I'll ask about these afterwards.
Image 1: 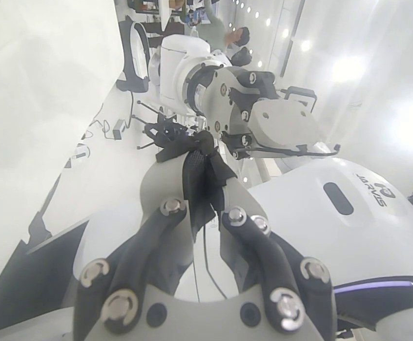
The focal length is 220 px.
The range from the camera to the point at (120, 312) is 6.0 cm.
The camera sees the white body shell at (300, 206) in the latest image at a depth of 39.9 cm.
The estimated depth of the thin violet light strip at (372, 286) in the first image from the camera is 32.1 cm.
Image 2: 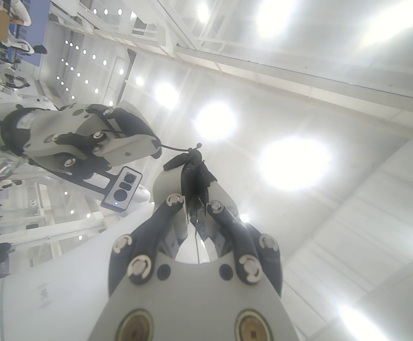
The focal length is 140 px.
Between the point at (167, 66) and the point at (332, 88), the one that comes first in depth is the point at (332, 88).
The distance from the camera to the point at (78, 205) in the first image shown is 172.8 cm.
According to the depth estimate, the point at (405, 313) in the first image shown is 32.3 cm from the camera.
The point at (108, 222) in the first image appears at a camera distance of 43.4 cm.
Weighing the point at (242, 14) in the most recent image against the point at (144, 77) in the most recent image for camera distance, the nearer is the point at (242, 14) in the most recent image.
